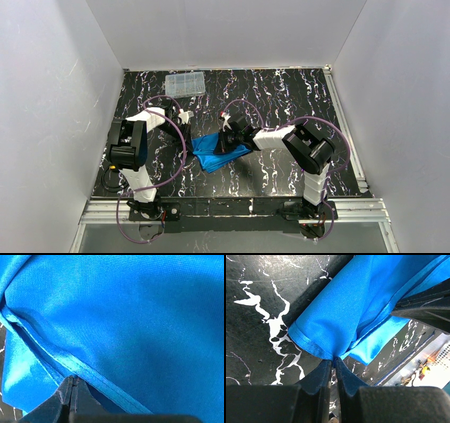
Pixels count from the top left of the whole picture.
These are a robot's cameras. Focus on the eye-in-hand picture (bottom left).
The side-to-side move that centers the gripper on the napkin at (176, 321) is 5.0 centimetres to the right.
